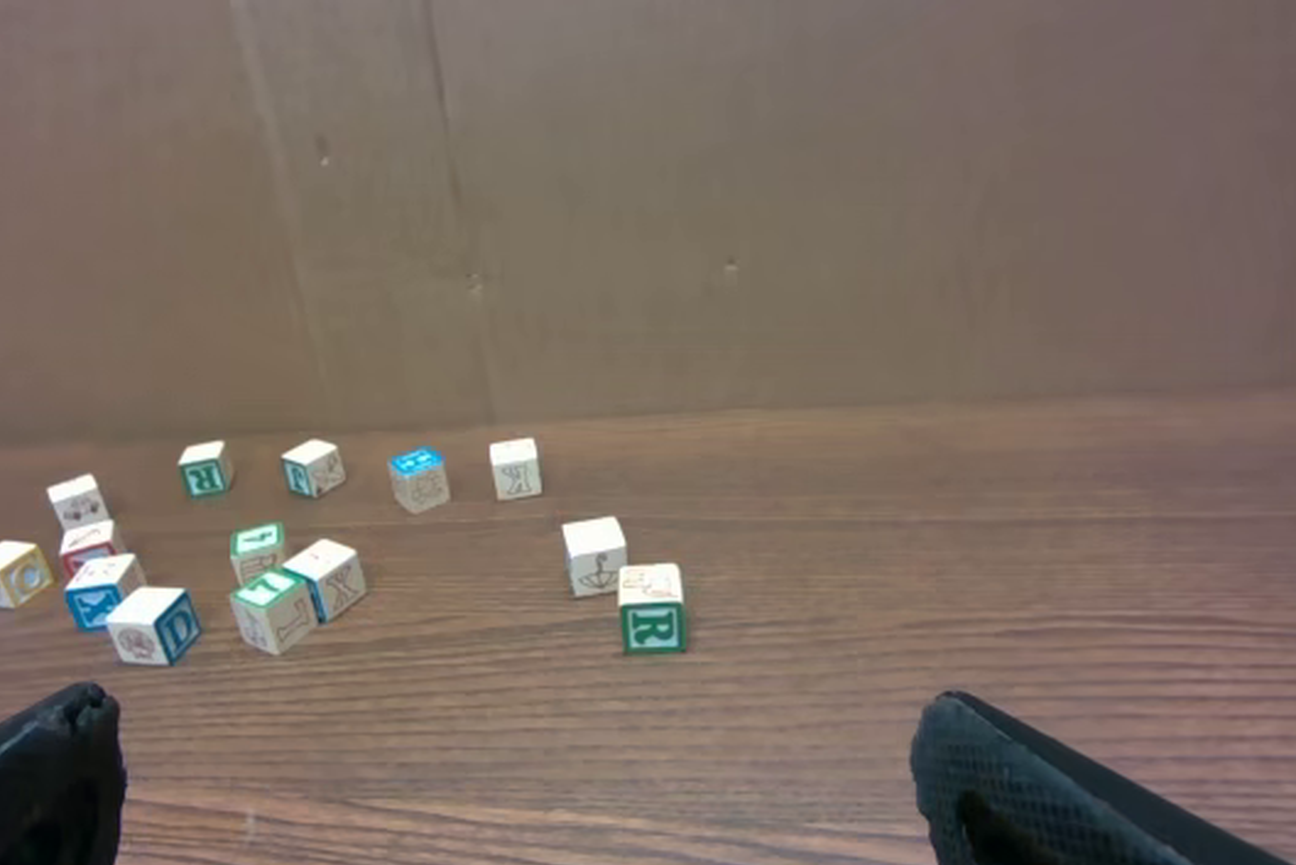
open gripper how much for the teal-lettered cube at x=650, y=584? 3 cm
